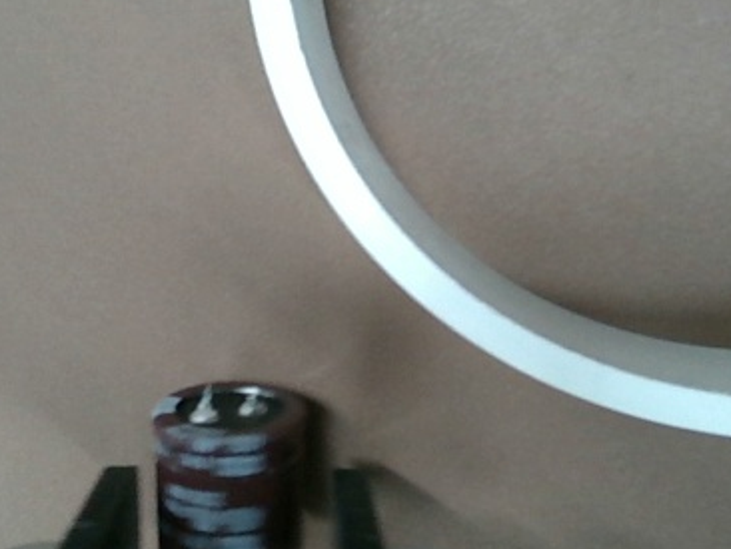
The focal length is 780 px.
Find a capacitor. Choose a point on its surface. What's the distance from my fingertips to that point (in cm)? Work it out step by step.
Where the fingertips would meet: pixel (231, 538), depth ≈ 16.4 cm
Capacitor: pixel (226, 512), depth ≈ 14.2 cm
Forward = object depth − fingertip depth = 14.2 − 16.4 = -2.2 cm
Right of the fingertips ≈ 0.1 cm
Down from the fingertips ≈ -1.3 cm
Distance = √(forward² + right² + down²) = √((-2.2)² + 0.1² + (-1.3)²) = 2.6 cm
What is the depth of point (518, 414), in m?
0.15
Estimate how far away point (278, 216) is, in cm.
15.9
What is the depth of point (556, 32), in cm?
13.7
